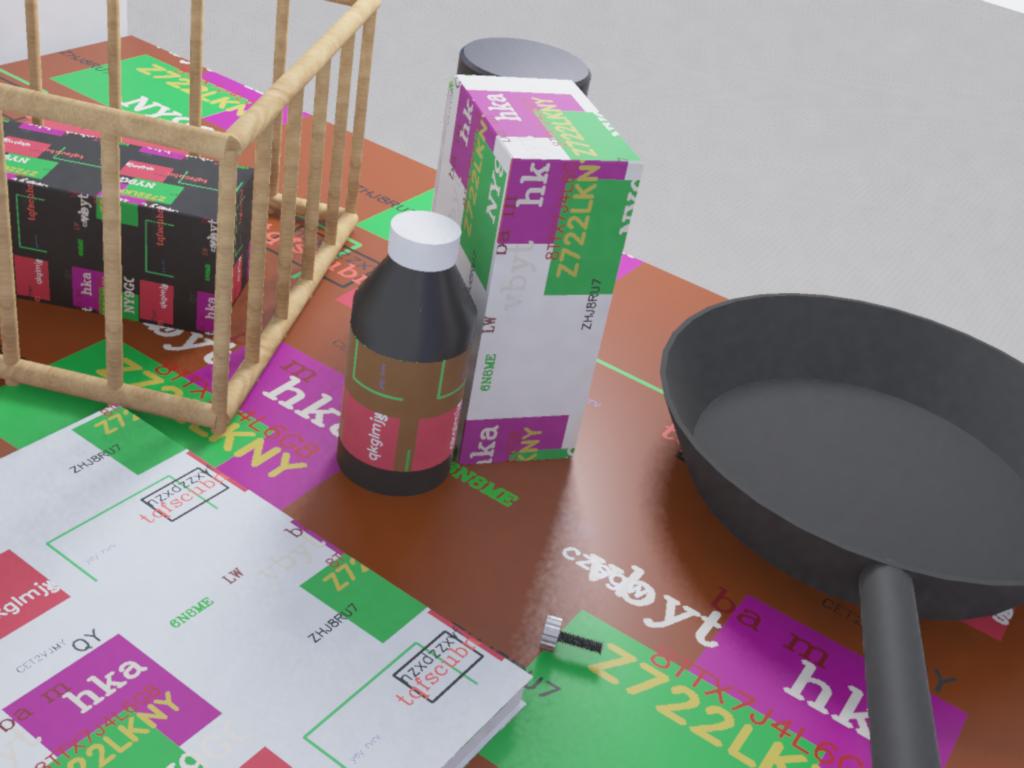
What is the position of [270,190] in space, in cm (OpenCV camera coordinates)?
(-15.2, -12.2, 76.1)

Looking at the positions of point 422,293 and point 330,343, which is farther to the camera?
point 330,343

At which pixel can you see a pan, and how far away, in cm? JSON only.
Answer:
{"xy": [861, 471], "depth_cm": 63.3}

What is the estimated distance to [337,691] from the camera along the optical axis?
1.445ft

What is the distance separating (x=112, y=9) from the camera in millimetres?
715

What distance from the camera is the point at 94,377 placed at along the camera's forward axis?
22.73 inches

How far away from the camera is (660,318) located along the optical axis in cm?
74.1

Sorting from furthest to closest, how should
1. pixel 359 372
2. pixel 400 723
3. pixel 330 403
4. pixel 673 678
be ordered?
1. pixel 330 403
2. pixel 359 372
3. pixel 673 678
4. pixel 400 723

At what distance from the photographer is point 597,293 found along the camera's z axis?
21.74 inches

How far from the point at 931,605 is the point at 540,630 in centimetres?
17.6

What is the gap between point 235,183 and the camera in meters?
0.51

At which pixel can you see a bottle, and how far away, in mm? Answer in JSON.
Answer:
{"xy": [407, 361], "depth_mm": 520}

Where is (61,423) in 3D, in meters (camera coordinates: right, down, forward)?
(-0.210, 0.018, 0.565)

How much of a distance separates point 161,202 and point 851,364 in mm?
394

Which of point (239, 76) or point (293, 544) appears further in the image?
point (239, 76)

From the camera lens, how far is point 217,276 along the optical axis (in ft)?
1.74

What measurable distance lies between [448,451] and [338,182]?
0.699 ft

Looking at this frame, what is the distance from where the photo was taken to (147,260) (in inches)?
24.53

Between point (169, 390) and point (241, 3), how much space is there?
278.3 centimetres
